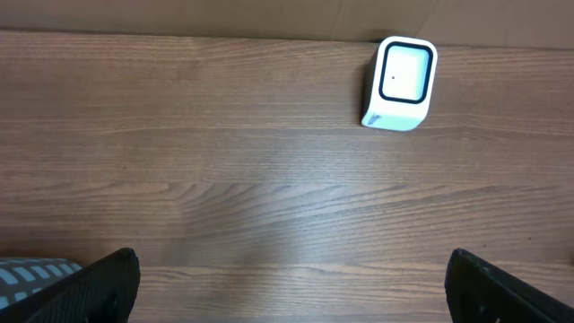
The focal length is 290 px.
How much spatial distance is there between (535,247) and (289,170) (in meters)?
0.416

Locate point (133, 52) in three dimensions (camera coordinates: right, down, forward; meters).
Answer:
(-0.264, -0.188, 0.490)

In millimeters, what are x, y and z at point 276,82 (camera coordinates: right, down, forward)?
(-21, -135, 493)

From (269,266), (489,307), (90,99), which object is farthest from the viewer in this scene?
(90,99)

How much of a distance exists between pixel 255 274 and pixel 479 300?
395mm

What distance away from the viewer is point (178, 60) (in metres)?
0.492

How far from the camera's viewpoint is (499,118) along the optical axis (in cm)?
50.3

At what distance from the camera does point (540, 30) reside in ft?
1.584

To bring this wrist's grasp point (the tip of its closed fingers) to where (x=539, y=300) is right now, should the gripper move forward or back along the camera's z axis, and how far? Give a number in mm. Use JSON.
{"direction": "back", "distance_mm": 36}

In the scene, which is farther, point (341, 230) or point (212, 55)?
point (212, 55)

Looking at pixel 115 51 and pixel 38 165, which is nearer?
pixel 38 165

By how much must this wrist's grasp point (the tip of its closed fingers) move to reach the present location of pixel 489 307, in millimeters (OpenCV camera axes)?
(50, 2, -25)

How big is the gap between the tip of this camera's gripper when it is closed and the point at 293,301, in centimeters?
37.4

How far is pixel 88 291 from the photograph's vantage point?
74 mm

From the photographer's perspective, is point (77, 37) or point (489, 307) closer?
point (489, 307)

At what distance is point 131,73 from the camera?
1.585 ft

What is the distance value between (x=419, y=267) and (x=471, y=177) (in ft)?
0.573

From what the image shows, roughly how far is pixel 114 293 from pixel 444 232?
19.11 inches

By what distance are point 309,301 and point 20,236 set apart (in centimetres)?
43.9

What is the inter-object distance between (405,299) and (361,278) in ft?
0.240

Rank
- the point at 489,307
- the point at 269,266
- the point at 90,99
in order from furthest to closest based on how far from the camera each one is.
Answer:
the point at 90,99 > the point at 269,266 > the point at 489,307

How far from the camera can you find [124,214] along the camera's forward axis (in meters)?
0.439

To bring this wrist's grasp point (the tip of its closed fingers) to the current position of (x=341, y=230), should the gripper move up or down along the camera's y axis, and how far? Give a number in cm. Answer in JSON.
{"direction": "down", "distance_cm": 7.1}

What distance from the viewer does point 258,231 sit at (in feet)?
1.460

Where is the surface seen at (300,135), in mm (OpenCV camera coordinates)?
(20, -44, 477)

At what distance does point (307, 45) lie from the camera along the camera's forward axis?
51.0cm

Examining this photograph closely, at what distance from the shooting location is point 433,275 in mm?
446
